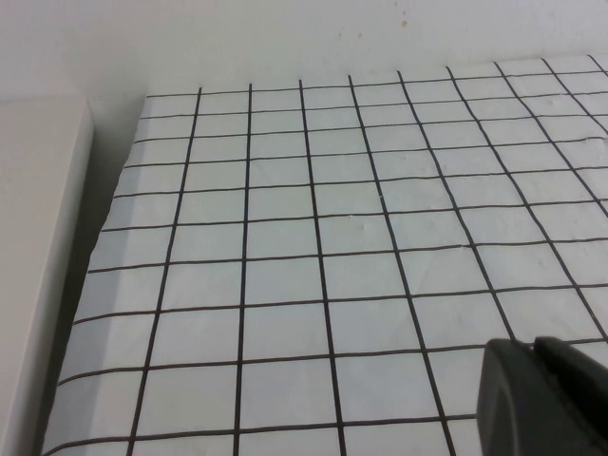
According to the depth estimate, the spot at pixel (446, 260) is 38.1cm from the camera.
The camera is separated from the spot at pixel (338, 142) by 49.6cm.
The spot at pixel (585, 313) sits 34.3cm from the camera.
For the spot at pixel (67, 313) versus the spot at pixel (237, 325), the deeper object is the spot at pixel (67, 313).
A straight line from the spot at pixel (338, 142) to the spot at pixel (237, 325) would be 21.4cm long.
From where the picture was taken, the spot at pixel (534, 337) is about 33.2cm away.
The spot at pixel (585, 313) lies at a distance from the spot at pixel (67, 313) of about 33.9cm.
